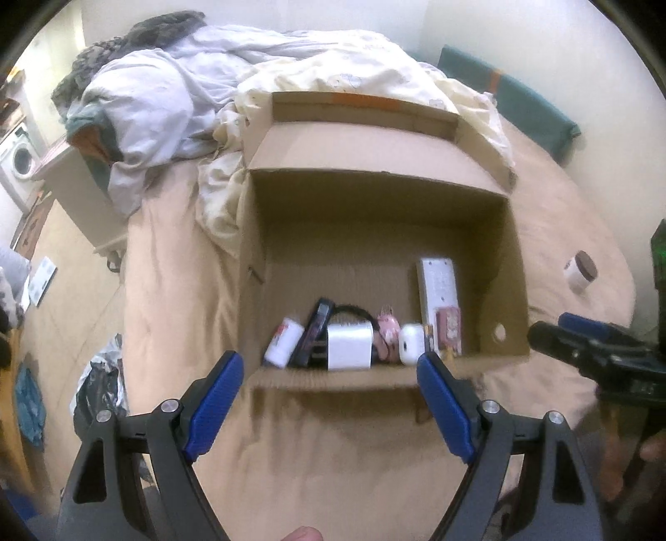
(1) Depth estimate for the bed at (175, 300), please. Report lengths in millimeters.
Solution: 286mm
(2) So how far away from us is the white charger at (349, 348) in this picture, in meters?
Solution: 0.236m
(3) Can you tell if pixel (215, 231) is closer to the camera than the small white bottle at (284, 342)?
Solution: no
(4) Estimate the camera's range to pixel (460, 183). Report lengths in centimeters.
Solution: 22.4cm
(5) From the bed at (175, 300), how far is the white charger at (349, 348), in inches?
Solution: 8.9in
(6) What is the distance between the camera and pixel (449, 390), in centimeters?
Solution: 8.1cm
